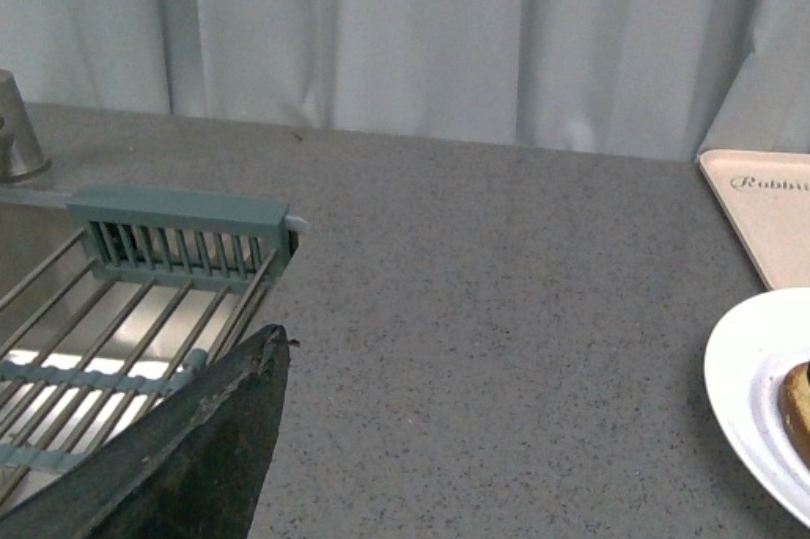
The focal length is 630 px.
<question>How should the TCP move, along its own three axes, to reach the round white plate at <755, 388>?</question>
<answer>right: 0.164 metres; down: 0.217 metres; forward: 0.218 metres</answer>
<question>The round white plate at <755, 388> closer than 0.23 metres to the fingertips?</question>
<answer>nope</answer>
